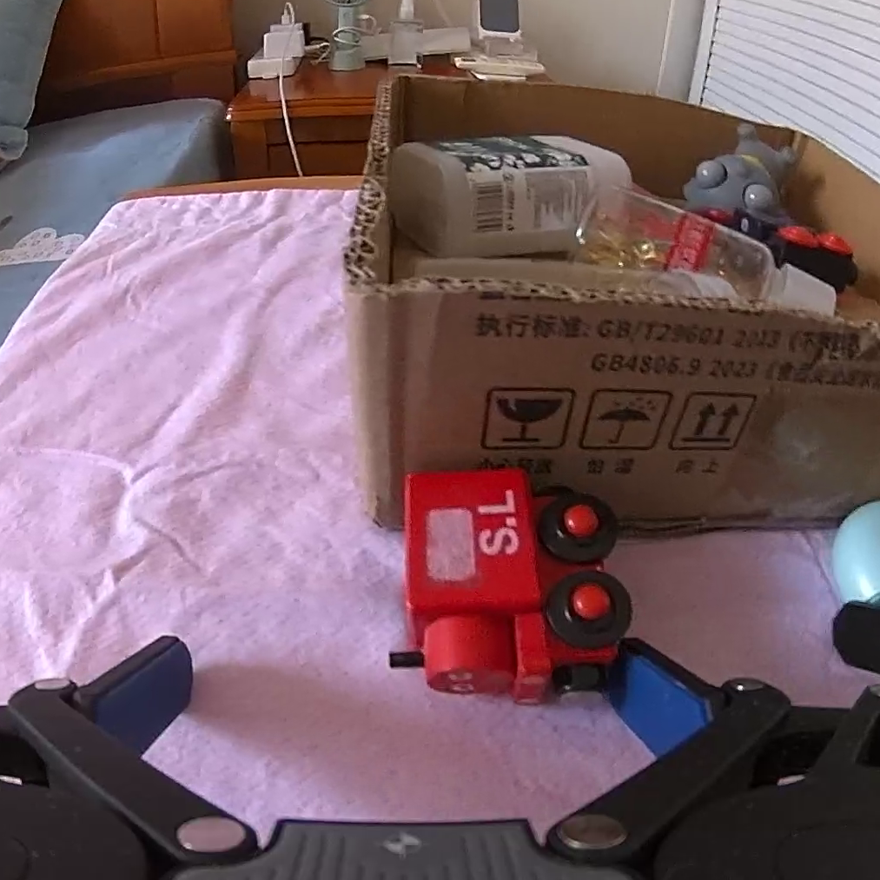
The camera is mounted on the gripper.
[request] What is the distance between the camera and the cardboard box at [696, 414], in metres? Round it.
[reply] 0.15 m.
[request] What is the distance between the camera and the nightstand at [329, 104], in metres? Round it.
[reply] 0.72 m.
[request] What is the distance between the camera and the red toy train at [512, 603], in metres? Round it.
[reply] 0.13 m.
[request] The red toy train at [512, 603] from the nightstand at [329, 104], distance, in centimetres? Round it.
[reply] 79 cm.
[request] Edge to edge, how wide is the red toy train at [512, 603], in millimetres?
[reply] 48 mm.
